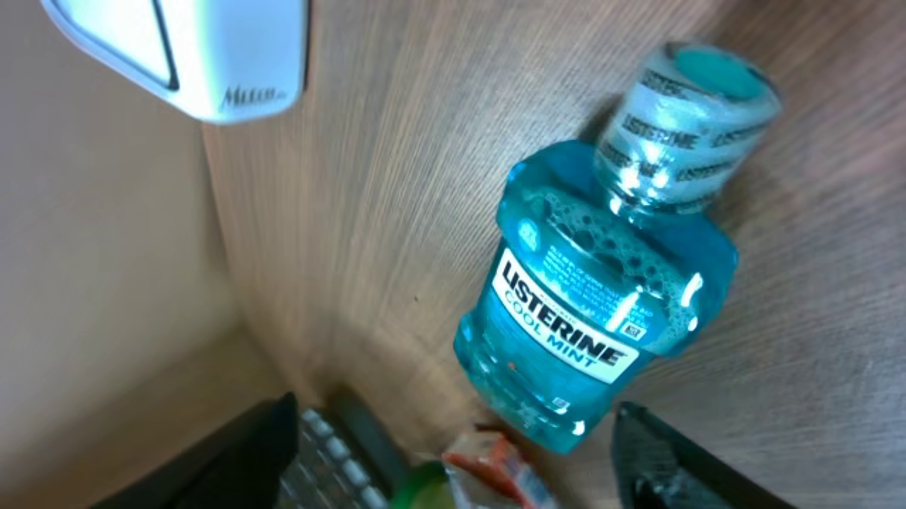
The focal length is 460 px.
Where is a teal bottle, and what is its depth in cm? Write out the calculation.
Location: (615, 263)
Opposite edges: (545, 149), (703, 326)
Size in pixels = √((703 − 545)² + (326 − 149)²) = 237 px
Real size ≈ 6.8 cm
Distance = focal length × real size ÷ size in pixels = 460 × 6.8 ÷ 237 = 13.2 cm
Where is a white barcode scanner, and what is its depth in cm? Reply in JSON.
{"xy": [208, 51], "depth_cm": 21.7}
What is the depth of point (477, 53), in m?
0.173
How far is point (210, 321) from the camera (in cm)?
82.0
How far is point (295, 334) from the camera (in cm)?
61.8
